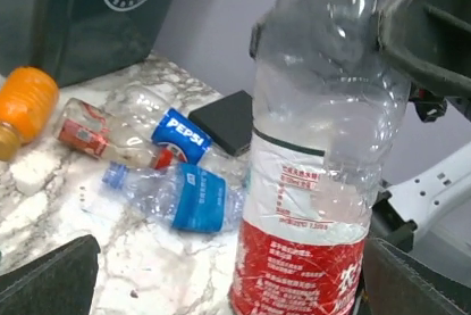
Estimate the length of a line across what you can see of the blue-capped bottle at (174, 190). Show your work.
Real size ~ 7.9 cm
Edges: (162, 220), (186, 164)
Apparent size = sqrt((186 - 162)**2 + (220 - 164)**2) = 61 px
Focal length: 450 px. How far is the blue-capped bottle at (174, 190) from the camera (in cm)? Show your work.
Distance from the camera = focal length * real size / apparent size = 450 * 7.9 / 61 = 58.3 cm
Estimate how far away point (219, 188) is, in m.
0.581
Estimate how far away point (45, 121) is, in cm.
55.6
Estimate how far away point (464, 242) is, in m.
0.820
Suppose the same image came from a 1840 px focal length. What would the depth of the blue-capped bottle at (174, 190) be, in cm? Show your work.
Distance from the camera = focal length * real size / apparent size = 1840 * 7.9 / 61 = 238.3 cm
